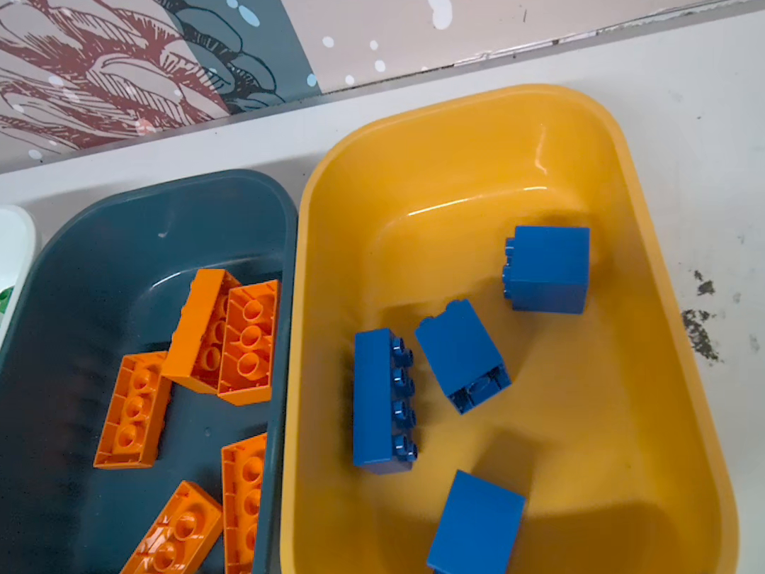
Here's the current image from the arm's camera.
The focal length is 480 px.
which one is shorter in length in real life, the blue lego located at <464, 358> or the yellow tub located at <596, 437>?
the blue lego
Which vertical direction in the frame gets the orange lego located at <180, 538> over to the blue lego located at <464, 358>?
up
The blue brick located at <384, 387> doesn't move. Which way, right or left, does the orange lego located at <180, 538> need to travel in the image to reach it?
right
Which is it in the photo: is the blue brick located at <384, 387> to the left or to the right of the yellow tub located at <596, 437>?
left
